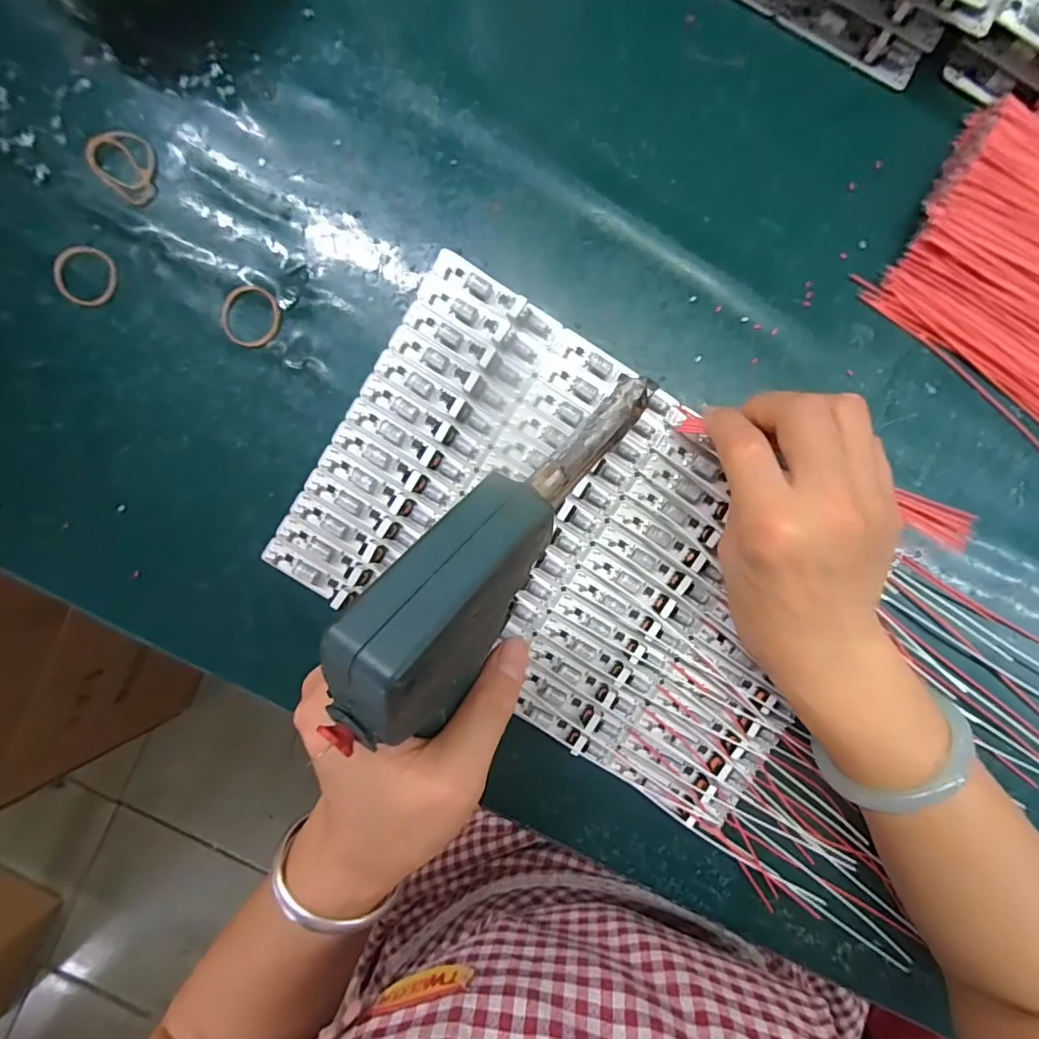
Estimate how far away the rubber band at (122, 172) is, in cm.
27.2
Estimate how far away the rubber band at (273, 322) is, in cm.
27.9
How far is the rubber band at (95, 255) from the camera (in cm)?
27.7
